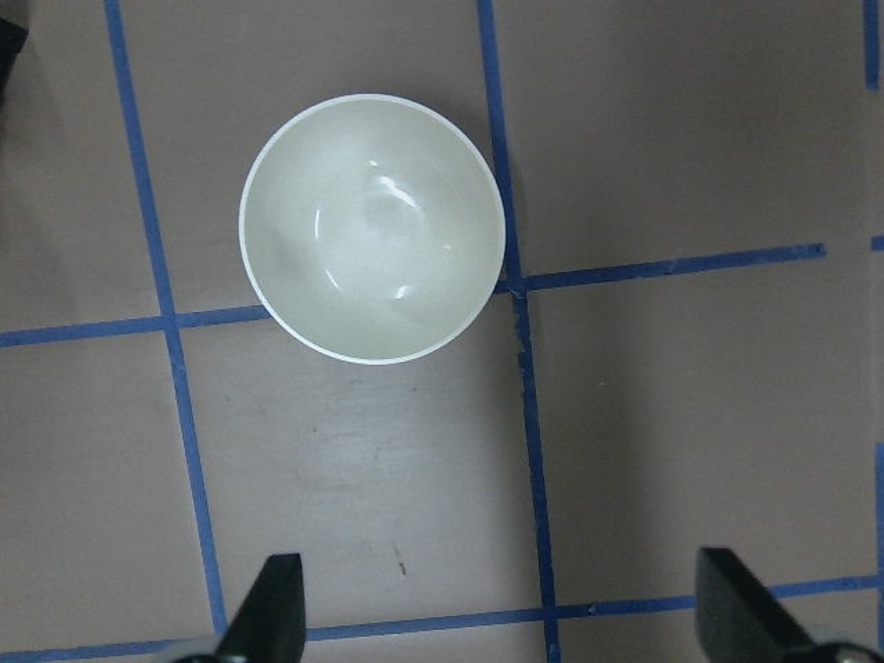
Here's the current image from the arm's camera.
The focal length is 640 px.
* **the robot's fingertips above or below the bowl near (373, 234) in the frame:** Below
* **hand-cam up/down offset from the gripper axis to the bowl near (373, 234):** Up: 9.3 centimetres
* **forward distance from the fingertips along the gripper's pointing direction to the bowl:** 28.4 centimetres
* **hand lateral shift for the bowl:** Left: 6.3 centimetres
